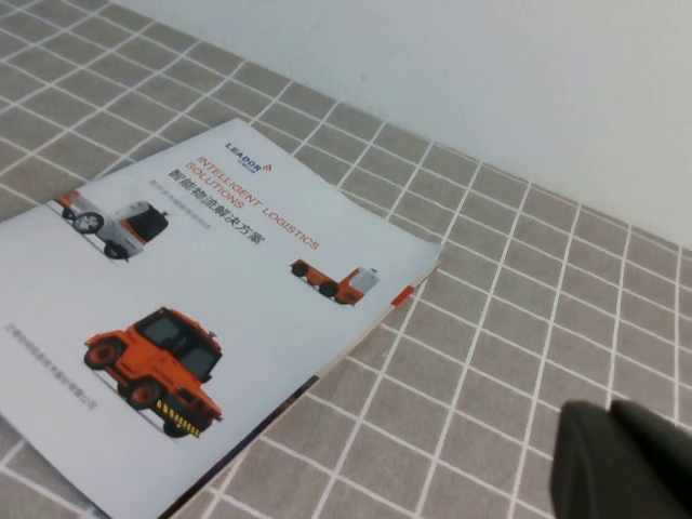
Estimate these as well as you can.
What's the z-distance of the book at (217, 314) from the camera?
0.405 meters.
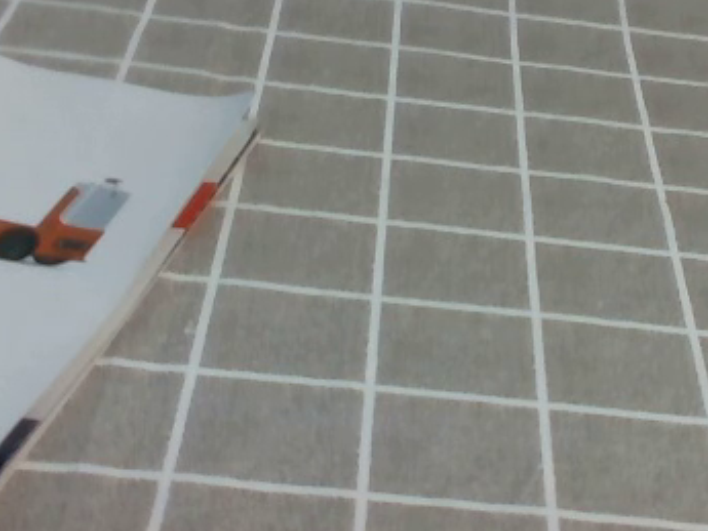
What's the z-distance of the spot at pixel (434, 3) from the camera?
0.520 meters.
